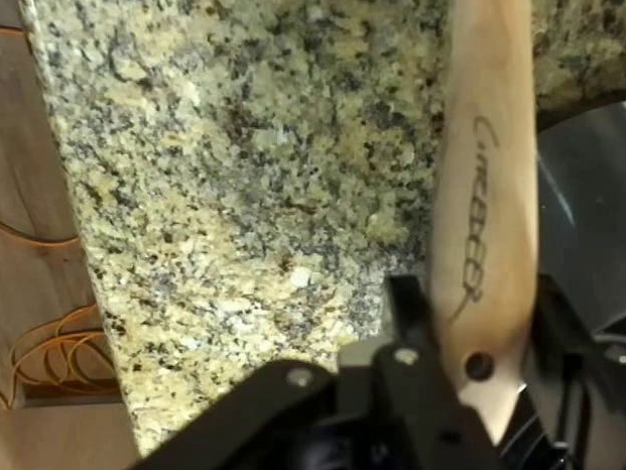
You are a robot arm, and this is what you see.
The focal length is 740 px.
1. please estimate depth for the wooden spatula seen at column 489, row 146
15.6 cm
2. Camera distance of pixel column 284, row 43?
38.9 cm
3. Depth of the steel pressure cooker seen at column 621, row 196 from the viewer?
31.4 cm
